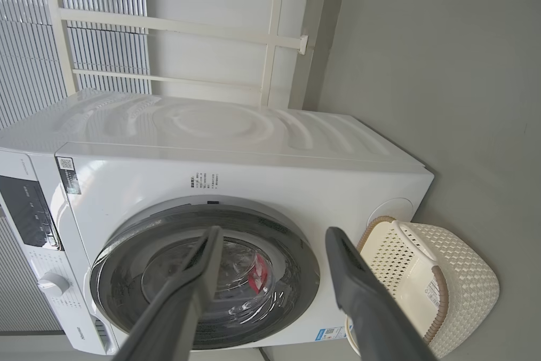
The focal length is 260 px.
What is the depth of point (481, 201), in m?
0.425
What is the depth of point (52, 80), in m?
0.964
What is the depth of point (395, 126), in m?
0.647
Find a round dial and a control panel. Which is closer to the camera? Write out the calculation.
Round dial: at (52, 284), depth ~ 51.7 cm
Control panel: at (25, 208), depth ~ 44.2 cm
Compare the depths: 44.2 < 51.7
Closer: control panel
